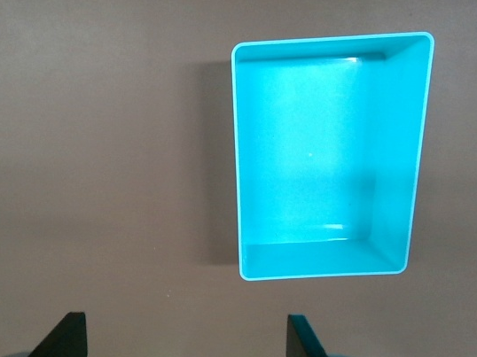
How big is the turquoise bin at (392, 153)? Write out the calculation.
Real size ≈ 32.3 cm
Edges: (332, 37), (341, 276)
Apparent size = √((341 - 332)² + (276 - 37)²) = 239 px
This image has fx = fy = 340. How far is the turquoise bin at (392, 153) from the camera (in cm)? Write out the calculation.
Depth = focal length · real size / apparent size = 340 · 32.3 / 239 = 45.9 cm
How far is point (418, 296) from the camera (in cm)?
62.1
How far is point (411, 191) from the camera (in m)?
0.458
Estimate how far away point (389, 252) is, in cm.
52.2
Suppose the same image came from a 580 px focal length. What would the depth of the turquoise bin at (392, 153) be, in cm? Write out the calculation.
Depth = focal length · real size / apparent size = 580 · 32.3 / 239 = 78.4 cm
